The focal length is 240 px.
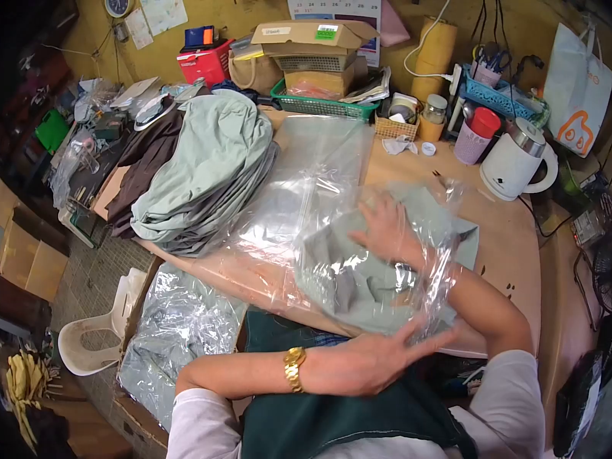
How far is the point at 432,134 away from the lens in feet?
1.894

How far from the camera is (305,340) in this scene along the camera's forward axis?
1.434 ft

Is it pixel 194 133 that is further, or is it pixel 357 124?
pixel 357 124

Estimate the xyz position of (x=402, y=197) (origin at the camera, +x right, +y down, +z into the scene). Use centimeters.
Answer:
(17.8, -5.9, 40.7)

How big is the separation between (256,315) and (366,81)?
0.796m

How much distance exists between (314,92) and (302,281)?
0.548 metres

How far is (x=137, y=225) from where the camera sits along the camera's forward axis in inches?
17.84

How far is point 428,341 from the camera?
21.6cm

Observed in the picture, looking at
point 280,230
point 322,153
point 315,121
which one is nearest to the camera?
point 280,230

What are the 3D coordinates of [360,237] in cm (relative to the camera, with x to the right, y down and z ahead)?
(10.0, 1.4, 42.6)

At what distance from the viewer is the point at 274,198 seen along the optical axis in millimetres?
518

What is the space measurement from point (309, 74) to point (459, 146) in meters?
0.481

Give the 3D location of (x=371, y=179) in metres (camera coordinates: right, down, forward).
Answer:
(0.155, -0.120, 0.543)

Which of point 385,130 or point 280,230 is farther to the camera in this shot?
point 385,130

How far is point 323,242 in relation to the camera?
15.20 inches

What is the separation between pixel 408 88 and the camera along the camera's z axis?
25.52 inches

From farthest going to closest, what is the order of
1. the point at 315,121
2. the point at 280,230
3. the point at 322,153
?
the point at 315,121, the point at 322,153, the point at 280,230

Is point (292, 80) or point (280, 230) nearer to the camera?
point (280, 230)

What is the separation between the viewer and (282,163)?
57.8cm

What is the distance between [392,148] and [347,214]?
0.882 feet

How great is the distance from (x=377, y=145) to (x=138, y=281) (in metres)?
1.090

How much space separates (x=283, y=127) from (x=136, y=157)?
473 millimetres

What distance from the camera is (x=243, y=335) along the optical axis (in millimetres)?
521
